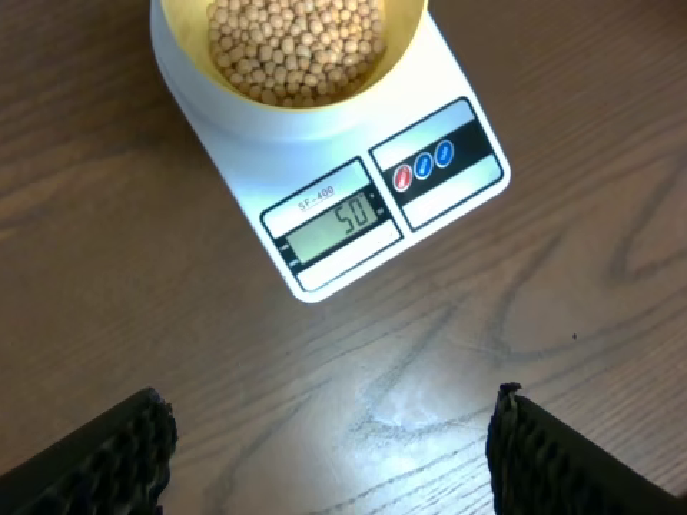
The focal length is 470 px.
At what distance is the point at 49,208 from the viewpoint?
27.2 cm

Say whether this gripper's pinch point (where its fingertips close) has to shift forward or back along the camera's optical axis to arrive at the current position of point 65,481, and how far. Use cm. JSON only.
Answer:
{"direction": "back", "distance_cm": 3.3}

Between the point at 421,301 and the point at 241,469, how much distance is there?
153 mm

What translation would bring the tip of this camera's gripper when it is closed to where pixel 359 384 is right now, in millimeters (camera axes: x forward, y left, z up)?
(196, -13, -45)

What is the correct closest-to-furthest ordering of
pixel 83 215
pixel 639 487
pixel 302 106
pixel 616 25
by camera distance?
pixel 639 487
pixel 302 106
pixel 83 215
pixel 616 25

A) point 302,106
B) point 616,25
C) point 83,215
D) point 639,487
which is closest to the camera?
point 639,487

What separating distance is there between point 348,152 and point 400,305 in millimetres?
99

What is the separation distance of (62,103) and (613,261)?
1.178ft

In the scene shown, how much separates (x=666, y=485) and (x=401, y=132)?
11.52 inches

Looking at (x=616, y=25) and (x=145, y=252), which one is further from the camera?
(x=616, y=25)

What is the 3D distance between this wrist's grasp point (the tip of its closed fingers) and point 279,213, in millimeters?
182

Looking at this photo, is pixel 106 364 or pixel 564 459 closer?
pixel 564 459

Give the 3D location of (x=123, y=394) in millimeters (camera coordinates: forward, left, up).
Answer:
(277, 133, -83)

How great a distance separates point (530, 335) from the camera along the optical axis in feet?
0.99

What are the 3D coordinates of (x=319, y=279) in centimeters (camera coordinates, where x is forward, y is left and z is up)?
(27.1, 1.4, -1.3)

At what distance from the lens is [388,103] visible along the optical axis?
0.877 ft

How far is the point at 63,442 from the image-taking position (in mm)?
69

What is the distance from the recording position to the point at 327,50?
0.760ft

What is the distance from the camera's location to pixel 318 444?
28.9cm

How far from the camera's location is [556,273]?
30.3 centimetres

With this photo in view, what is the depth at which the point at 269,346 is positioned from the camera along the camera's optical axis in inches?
11.24

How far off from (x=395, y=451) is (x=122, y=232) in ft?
0.71

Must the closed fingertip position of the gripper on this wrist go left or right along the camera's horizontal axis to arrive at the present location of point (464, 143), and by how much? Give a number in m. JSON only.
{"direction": "right", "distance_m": 0.074}

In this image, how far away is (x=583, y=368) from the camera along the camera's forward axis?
0.30 metres

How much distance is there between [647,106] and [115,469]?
1.178ft

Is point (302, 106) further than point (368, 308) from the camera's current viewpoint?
No

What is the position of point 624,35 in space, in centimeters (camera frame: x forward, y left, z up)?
(30.6, -18.5, 14.6)
